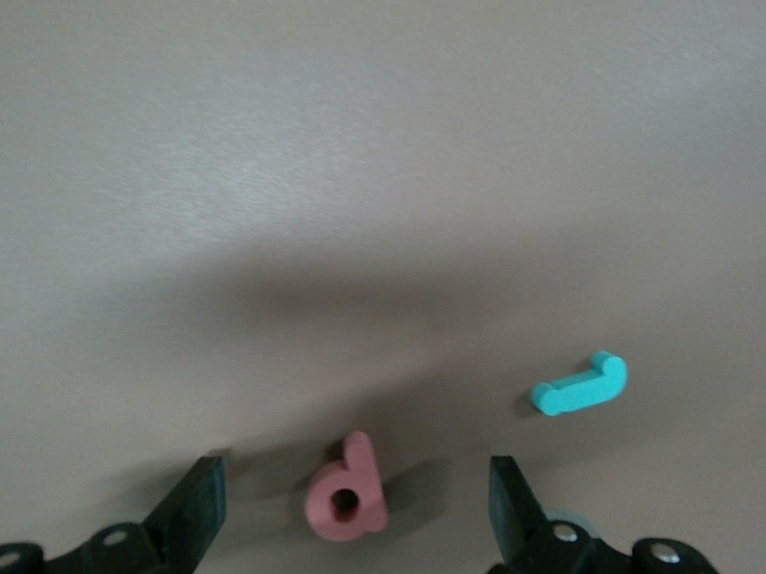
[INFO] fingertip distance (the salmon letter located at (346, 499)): 0.011 metres
